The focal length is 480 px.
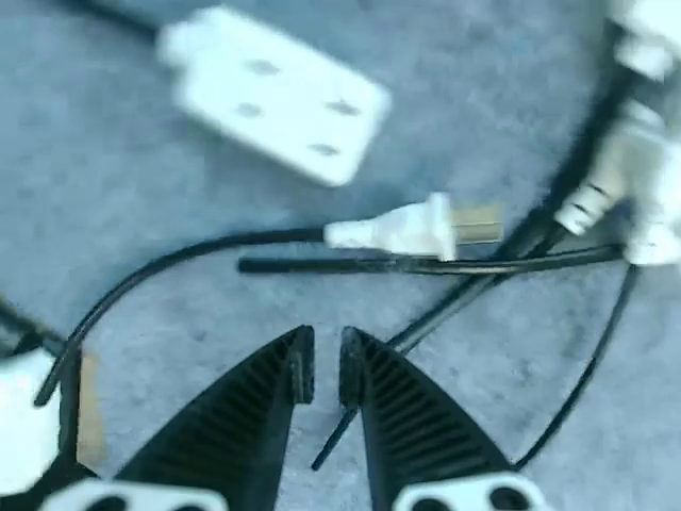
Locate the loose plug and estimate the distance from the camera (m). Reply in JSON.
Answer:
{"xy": [410, 229], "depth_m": 0.147}

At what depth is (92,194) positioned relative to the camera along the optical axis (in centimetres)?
15.4

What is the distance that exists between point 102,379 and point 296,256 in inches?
3.57

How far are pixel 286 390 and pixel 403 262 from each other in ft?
0.215

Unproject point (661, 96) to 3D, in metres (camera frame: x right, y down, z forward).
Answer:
(0.081, -0.042, 0.126)

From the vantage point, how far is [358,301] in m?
0.169

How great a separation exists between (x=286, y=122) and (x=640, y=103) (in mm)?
96

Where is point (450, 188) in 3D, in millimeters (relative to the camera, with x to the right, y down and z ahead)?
(31, -21, 153)

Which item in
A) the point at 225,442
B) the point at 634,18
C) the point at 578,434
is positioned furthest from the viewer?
the point at 578,434

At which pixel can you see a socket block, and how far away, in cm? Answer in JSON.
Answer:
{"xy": [277, 96], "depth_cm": 12.2}

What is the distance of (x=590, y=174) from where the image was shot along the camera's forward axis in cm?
14.3

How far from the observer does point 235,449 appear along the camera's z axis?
88 millimetres

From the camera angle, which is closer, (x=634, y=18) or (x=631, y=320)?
(x=634, y=18)

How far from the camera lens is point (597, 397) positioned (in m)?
0.184

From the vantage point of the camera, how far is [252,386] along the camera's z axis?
0.104m

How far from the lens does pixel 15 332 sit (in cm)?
16.8

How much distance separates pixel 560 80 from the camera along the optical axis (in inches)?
5.50

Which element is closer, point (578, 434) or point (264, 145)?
point (264, 145)

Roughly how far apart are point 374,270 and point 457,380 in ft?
0.188
